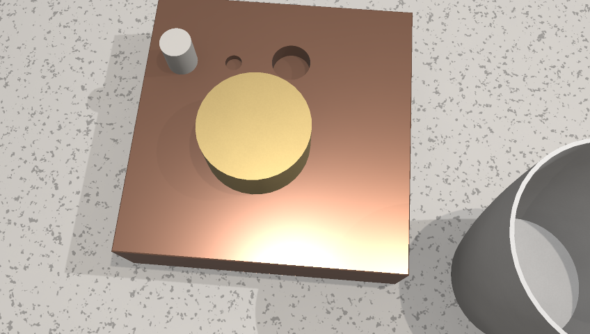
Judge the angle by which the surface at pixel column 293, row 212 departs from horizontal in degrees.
0 degrees
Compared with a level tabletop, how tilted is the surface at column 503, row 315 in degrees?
87 degrees
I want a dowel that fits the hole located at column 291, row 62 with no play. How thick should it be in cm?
2.0 centimetres
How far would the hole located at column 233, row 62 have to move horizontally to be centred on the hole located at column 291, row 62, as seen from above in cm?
3.1 centimetres
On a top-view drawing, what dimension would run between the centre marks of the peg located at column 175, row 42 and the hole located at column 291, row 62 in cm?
5.8 centimetres
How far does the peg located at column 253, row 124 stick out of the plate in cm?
2.4 centimetres
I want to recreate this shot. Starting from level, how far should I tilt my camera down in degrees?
72 degrees
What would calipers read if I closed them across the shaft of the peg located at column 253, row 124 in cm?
5.4 centimetres
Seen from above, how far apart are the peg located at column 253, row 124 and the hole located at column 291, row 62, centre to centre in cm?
4.9 centimetres
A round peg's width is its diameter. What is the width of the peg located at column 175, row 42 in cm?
1.6 centimetres
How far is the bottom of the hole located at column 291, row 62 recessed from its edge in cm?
1.1 centimetres
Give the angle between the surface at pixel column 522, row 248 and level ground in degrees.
0 degrees
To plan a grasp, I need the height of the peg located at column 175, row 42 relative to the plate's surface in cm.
1.9 centimetres
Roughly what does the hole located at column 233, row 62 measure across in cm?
0.9 centimetres
